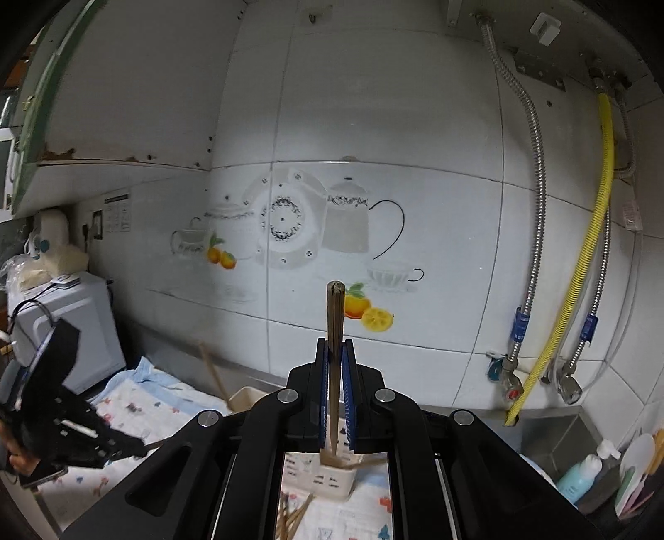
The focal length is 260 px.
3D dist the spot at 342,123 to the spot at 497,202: 238 mm
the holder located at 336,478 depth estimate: 266 mm
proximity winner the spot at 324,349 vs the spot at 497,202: the spot at 324,349
